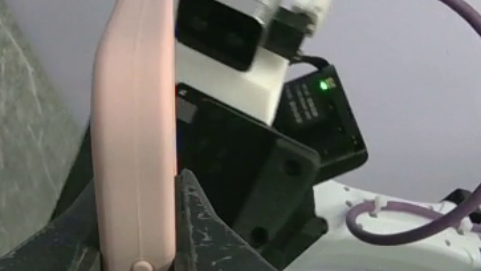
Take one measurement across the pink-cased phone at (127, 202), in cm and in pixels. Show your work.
Real span: about 1.1 cm
Opposite edges: (97, 202), (174, 202)
Span in pixels = 174 - 97 = 77 px
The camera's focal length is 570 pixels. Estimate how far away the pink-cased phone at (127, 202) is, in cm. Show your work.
Depth = focal length * real span / span in pixels = 570 * 1.1 / 77 = 8.1 cm
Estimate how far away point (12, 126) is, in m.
0.642
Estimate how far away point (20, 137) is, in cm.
64.8
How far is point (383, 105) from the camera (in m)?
0.761
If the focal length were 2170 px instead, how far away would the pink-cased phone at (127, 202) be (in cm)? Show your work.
Depth = focal length * real span / span in pixels = 2170 * 1.1 / 77 = 31.0 cm
